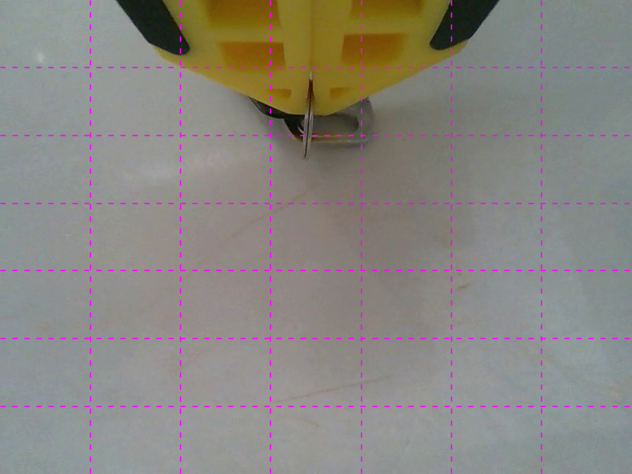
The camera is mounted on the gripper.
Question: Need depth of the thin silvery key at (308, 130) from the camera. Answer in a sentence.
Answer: Measured from the camera, the thin silvery key at (308, 130) is 9.7cm away.

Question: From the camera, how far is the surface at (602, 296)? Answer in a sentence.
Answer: The range from the camera to the surface at (602, 296) is 8.5cm.

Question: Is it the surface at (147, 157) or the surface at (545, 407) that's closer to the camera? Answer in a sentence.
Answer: Checking the surface at (147, 157) against the surface at (545, 407), the one with less depth is the surface at (545, 407).

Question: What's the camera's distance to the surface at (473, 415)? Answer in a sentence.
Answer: From the viewpoint of this photo, the surface at (473, 415) is 8.3cm away.

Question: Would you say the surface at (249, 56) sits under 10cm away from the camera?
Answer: Yes.

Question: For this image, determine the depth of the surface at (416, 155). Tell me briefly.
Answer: The camera is separated from the surface at (416, 155) by 10.0cm.

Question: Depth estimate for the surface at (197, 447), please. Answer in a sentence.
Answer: The range from the camera to the surface at (197, 447) is 8.9cm.

